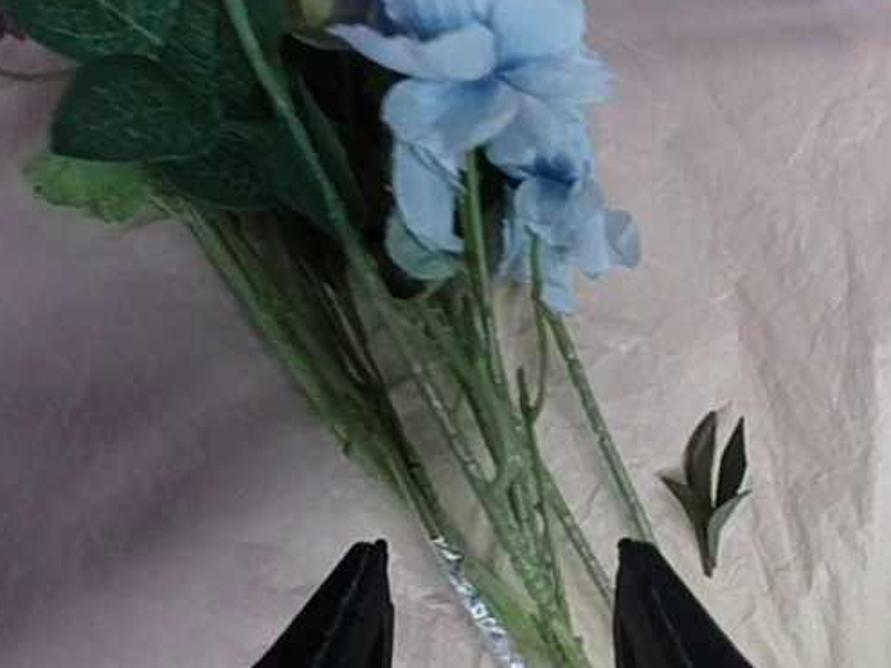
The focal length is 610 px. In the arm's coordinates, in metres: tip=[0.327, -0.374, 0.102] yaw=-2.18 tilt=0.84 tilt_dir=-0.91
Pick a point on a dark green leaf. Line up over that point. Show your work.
Dark green leaf: at (733, 465)
Spot straight below the gripper: (411, 524)
Offset right in the image ≈ 0.108 m
Offset up in the image ≈ 0.016 m
Image right, in the arm's axes = (cos(yaw), sin(yaw)) = (cos(-2.18), sin(-2.18)) = (-0.572, -0.820)
Image up, in the arm's axes = (-sin(yaw), cos(yaw)) = (0.820, -0.572)
Move = offset right × image right + offset up × image up = 0.108 × (-0.572, -0.820) + 0.016 × (0.820, -0.572) = (-0.049, -0.098) m
Target = tip + move = (0.327, -0.374) + (-0.049, -0.098) = (0.278, -0.472) m
Length of the move = √((-0.049)² + (-0.098)²) = 0.110 m
Lined up already (within 0.02 m)? 0.110 ≥ 0.02, so no
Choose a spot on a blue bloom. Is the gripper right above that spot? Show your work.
Blue bloom: at (557, 209)
Spot straight below the gripper: (411, 524)
Offset right in the image ≈ 0.029 m
Offset up in the image ≈ 0.087 m
Image right, in the arm's axes = (cos(yaw), sin(yaw)) = (cos(-2.18), sin(-2.18)) = (-0.572, -0.820)
Image up, in the arm's axes = (-sin(yaw), cos(yaw)) = (0.820, -0.572)
Move = offset right × image right + offset up × image up = 0.029 × (-0.572, -0.820) + 0.087 × (0.820, -0.572) = (0.055, -0.074) m
Target = tip + move = (0.327, -0.374) + (0.055, -0.074) = (0.382, -0.448) m
Length of the move = √(0.055² + (-0.074)²) = 0.092 m
Lined up (within 0.02 m)? 0.092 ≥ 0.02, so no
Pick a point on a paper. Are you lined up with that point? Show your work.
Paper: at (857, 281)
Spot straight below the gripper: (411, 524)
Offset right in the image ≈ 0.154 m
Offset up in the image ≈ 0.078 m
Image right, in the arm's axes = (cos(yaw), sin(yaw)) = (cos(-2.18), sin(-2.18)) = (-0.572, -0.820)
Image up, in the arm's axes = (-sin(yaw), cos(yaw)) = (0.820, -0.572)
Move = offset right × image right + offset up × image up = 0.154 × (-0.572, -0.820) + 0.078 × (0.820, -0.572) = (-0.024, -0.171) m
Target = tip + move = (0.327, -0.374) + (-0.024, -0.171) = (0.303, -0.545) m
Length of the move = √((-0.024)² + (-0.171)²) = 0.173 m
Lined up (within 0.02 m)? 0.173 ≥ 0.02, so no
